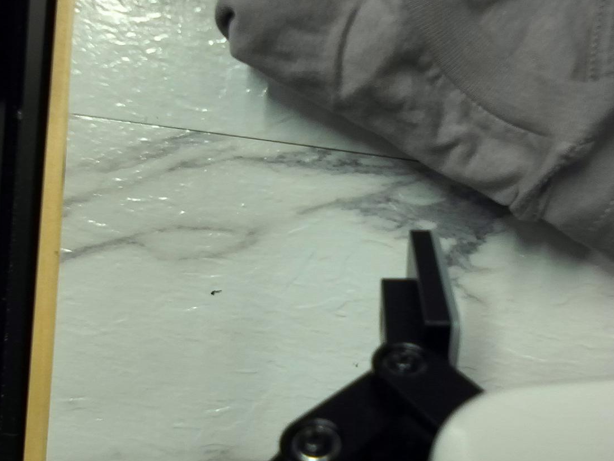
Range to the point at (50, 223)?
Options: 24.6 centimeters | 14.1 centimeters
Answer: 24.6 centimeters
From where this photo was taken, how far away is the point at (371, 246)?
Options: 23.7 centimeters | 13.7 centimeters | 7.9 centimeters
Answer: 23.7 centimeters
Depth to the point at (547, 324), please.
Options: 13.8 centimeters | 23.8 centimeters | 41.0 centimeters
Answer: 23.8 centimeters
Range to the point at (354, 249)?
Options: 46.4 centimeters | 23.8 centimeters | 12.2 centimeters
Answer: 23.8 centimeters
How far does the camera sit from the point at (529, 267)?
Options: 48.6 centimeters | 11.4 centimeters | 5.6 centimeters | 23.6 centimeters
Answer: 23.6 centimeters
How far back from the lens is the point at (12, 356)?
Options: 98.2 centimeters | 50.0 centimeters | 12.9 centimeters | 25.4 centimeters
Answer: 25.4 centimeters
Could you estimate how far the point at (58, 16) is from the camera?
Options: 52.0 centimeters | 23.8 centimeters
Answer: 23.8 centimeters
